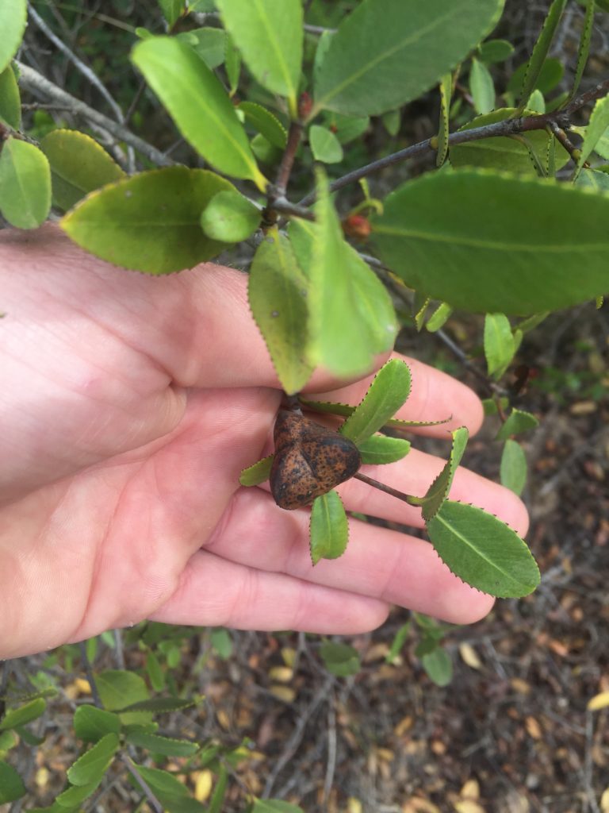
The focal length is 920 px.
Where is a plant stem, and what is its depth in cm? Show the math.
Pixel: (384, 487)
Edges: (354, 474), (414, 502)
Apparent span = √((414 - 354)² + (502 - 474)²) = 66 px
True span ≈ 1.6 cm
Depth = focal length · true span / apparent span = 920 · 1.6 / 66 = 22.3 cm
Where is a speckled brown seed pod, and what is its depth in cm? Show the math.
Pixel: (308, 460)
Edges: (285, 508), (324, 427)
Apparent span = √((324 - 285)² + (508 - 427)²) = 90 px
True span ≈ 2.0 cm
Depth = focal length · true span / apparent span = 920 · 2.0 / 90 = 20.4 cm
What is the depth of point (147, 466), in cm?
27.0
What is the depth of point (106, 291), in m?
0.198
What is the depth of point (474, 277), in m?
0.138
